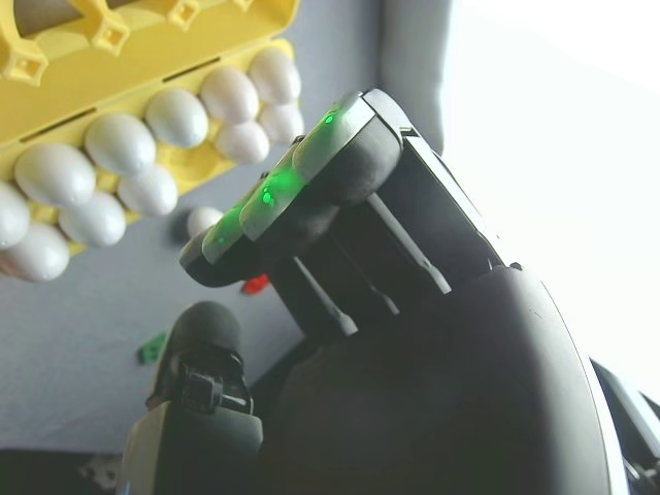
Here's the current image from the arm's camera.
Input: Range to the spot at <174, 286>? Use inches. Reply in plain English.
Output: The camera sees the spot at <174, 286> at a depth of 16.7in.
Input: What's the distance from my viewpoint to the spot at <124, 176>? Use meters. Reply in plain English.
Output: In camera coordinates, the spot at <124, 176> has a depth of 0.238m.
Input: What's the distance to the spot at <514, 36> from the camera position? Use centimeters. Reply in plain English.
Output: Looking through the camera, the spot at <514, 36> is about 33.9cm away.
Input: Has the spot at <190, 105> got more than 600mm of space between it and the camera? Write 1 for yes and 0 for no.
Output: 0
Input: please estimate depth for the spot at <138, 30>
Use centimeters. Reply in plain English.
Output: Relative to the camera, the spot at <138, 30> sits at a depth of 21.4cm.
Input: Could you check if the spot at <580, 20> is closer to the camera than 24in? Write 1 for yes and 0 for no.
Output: 1
